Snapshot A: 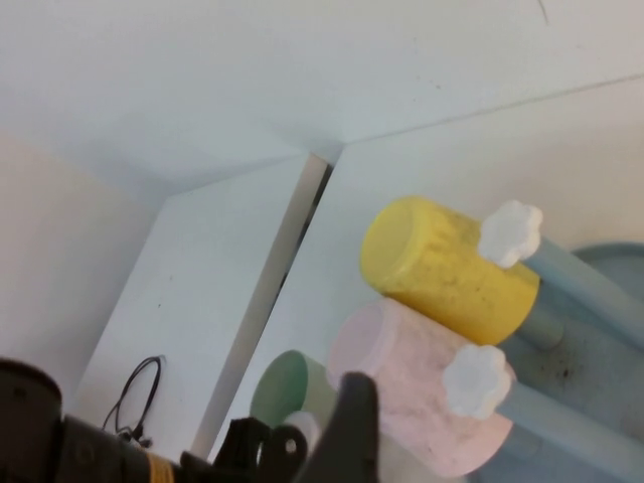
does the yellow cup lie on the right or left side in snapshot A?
right
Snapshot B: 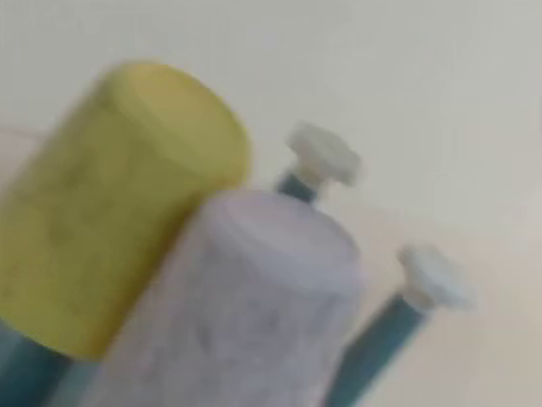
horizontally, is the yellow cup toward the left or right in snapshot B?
left
